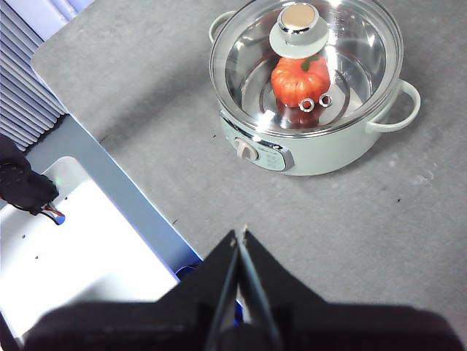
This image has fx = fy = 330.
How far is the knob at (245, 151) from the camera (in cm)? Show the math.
Real span ≈ 3.8 cm
Edges: (233, 143), (256, 159)
Span in pixels = √((256 - 233)² + (159 - 143)²) = 28 px
Depth = focal length × real span / span in pixels = 330 × 3.8 / 28 = 44.8 cm
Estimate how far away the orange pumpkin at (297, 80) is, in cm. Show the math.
Real span ≈ 7.6 cm
Edges: (272, 85), (328, 75)
Span in pixels = √((328 - 272)² + (85 - 75)²) = 57 px
Depth = focal length × real span / span in pixels = 330 × 7.6 / 57 = 44.0 cm
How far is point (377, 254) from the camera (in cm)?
43.7
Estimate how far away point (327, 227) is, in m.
0.46
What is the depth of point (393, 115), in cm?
50.7
